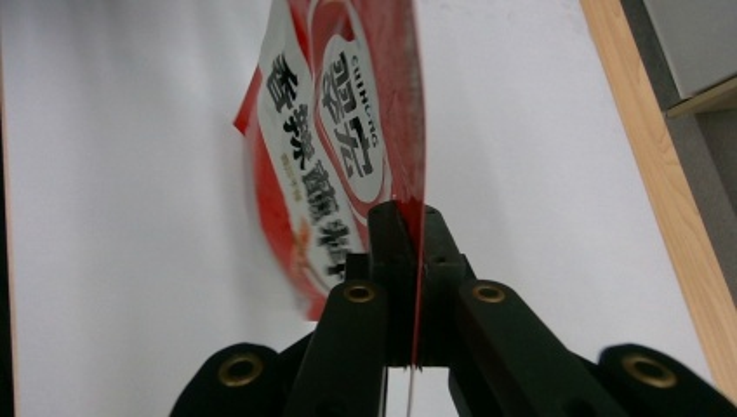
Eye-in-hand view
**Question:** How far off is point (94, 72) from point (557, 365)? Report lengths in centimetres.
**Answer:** 31.8 centimeters

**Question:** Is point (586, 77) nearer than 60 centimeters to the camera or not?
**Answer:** Yes

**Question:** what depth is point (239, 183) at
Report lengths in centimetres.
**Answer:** 26.5 centimeters

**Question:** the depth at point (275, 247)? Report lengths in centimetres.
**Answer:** 26.1 centimeters

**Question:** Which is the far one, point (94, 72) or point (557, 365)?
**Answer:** Point (94, 72)

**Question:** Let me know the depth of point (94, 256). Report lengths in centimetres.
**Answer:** 23.2 centimeters

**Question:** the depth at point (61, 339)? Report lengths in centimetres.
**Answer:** 21.8 centimeters

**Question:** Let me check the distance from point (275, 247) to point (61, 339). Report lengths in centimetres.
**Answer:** 13.2 centimeters

